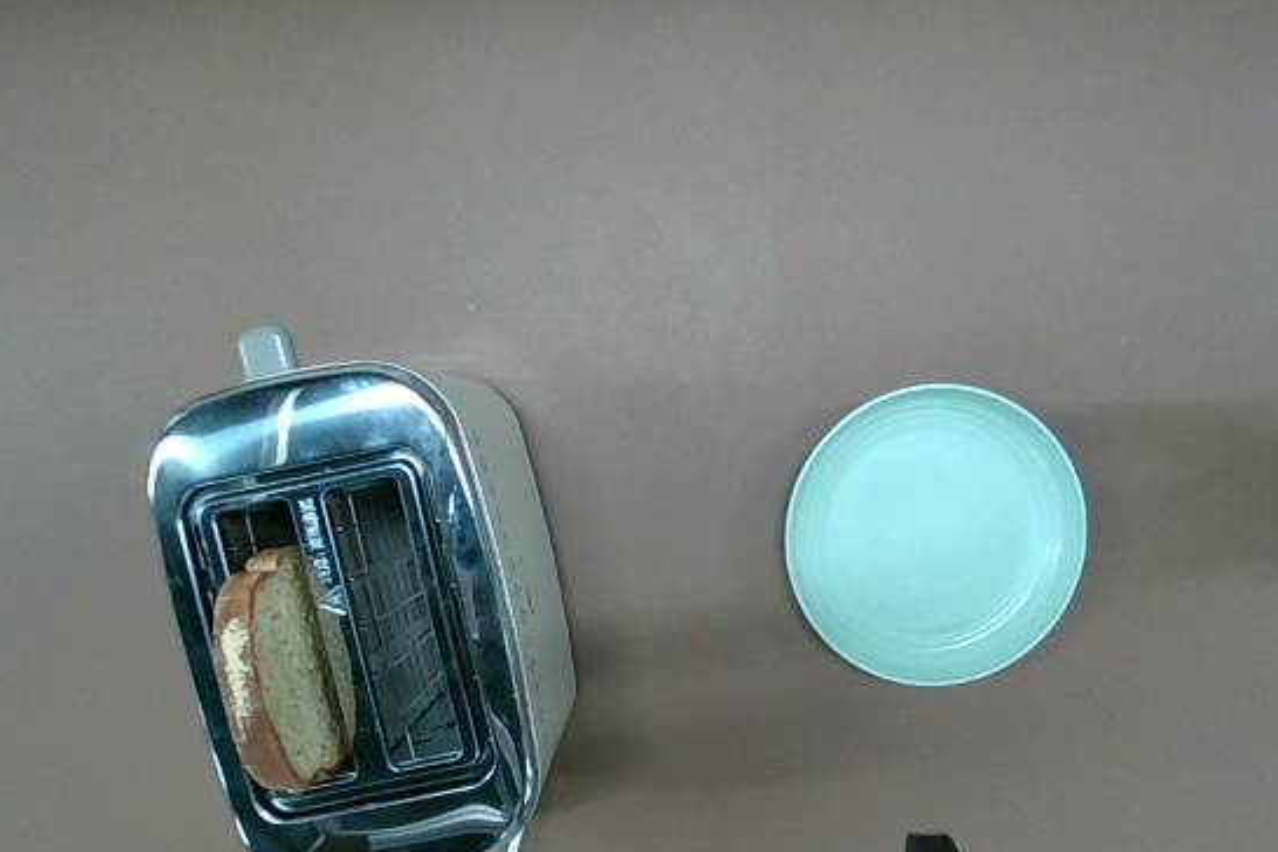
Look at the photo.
* **the toaster range from camera:** 42.7 centimeters
* **the mint-green plate range from camera:** 60.8 centimeters
* **the mint-green plate - width:** 19.9 centimeters
